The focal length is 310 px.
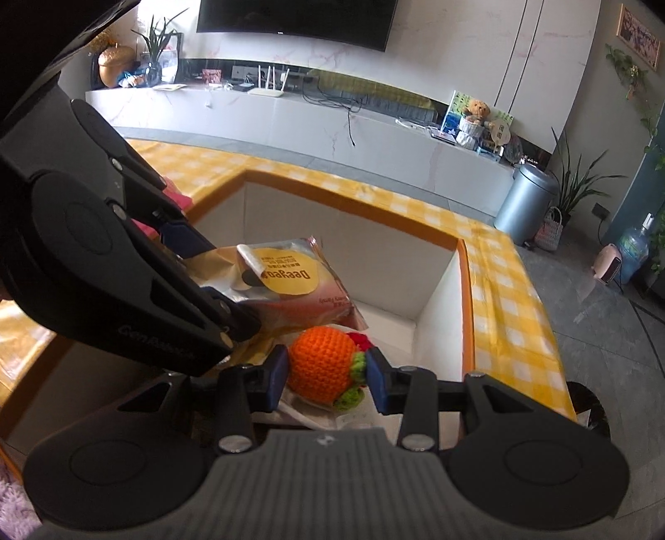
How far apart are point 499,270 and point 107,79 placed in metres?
2.652

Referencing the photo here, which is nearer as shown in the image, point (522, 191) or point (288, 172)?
point (288, 172)

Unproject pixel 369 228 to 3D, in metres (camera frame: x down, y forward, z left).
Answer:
(-0.045, 0.264, -0.036)

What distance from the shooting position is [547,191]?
3.952 feet

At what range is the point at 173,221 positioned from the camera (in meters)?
0.150

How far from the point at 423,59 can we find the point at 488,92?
1.356 feet

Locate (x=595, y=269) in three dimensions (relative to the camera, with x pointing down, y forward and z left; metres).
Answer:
(-0.068, 1.440, -1.705)

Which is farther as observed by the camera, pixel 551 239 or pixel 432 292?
pixel 551 239

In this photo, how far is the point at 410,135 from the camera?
144.8 centimetres

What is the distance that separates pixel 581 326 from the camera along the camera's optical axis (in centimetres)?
104.2

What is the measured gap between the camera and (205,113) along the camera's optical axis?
5.207 feet

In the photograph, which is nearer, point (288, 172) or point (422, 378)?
point (422, 378)

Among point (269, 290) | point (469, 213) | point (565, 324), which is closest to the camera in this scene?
point (269, 290)

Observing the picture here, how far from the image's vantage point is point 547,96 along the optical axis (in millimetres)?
1234

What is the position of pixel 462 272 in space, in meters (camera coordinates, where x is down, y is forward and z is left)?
(-0.006, 0.225, -0.104)

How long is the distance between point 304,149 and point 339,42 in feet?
2.278

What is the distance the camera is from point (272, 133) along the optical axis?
1.603 metres

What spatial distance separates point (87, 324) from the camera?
60mm

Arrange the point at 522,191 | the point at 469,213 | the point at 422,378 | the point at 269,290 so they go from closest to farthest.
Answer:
the point at 422,378, the point at 269,290, the point at 522,191, the point at 469,213

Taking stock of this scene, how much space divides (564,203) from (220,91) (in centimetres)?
212.5

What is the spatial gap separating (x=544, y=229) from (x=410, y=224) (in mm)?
1619

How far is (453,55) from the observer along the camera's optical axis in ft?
4.196

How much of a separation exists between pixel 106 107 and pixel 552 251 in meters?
3.207
